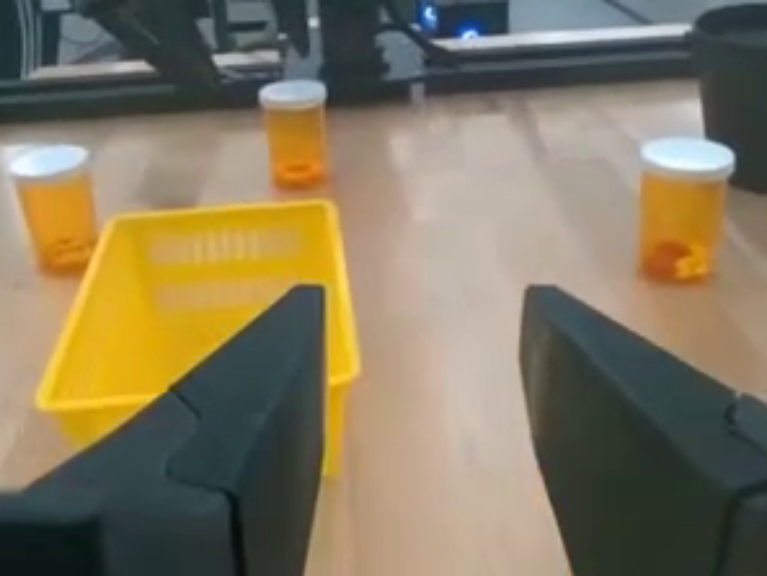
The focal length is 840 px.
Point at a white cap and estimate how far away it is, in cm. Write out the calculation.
Location: (688, 158)
Endpoints: (641, 158), (734, 158)
Apparent span = 734 − 641 = 93 px
Real span ≈ 4.5 cm
Distance = focal length × real span ÷ apparent span = 840 × 4.5 ÷ 93 = 40.6 cm
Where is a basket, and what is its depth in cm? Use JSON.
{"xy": [192, 269], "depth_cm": 41.3}
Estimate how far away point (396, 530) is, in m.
0.299
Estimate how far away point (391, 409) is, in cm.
36.0
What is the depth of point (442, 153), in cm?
62.6
